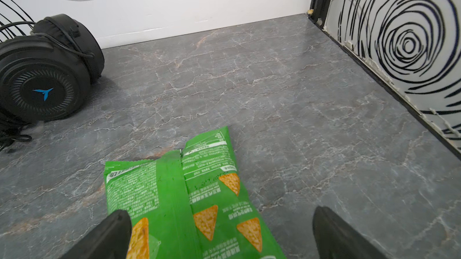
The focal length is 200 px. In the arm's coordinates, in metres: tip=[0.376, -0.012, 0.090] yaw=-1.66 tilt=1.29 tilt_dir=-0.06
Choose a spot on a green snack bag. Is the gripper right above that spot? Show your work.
Green snack bag: at (243, 255)
Where the gripper would land: (226, 245)
Gap right in the picture ~ 0.010 m
Gap up in the picture ~ -0.004 m
Picture right, in the arm's axes = (cos(yaw), sin(yaw)) = (cos(-1.66), sin(-1.66)) = (-0.089, -0.996)
Picture up, in the arm's axes = (-sin(yaw), cos(yaw)) = (0.996, -0.089)
Move = gap right * picture right + gap up * picture up = 0.010 * (-0.089, -0.996) + (-0.004) * (0.996, -0.089) = (-0.005, -0.010) m
Goal = tip + move = (0.376, -0.012) + (-0.005, -0.010) = (0.371, -0.022) m
Length of the move = sqrt((-0.005)**2 + (-0.010)**2) = 0.011 m
Lined up (within 0.02 m)? 0.011 < 0.02, so yes
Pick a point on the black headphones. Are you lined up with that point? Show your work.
Black headphones: at (42, 68)
Where the gripper would land: (226, 245)
Gap right in the picture ~ -0.214 m
Gap up in the picture ~ 0.166 m
Picture right, in the arm's axes = (cos(yaw), sin(yaw)) = (cos(-1.66), sin(-1.66)) = (-0.089, -0.996)
Picture up, in the arm's axes = (-sin(yaw), cos(yaw)) = (0.996, -0.089)
Move = gap right * picture right + gap up * picture up = -0.214 * (-0.089, -0.996) + 0.166 * (0.996, -0.089) = (0.184, 0.198) m
Goal = tip + move = (0.376, -0.012) + (0.184, 0.198) = (0.560, 0.186) m
Length of the move = sqrt(0.184**2 + 0.198**2) = 0.270 m
Lined up (within 0.02 m)? 0.270 >= 0.02, so no
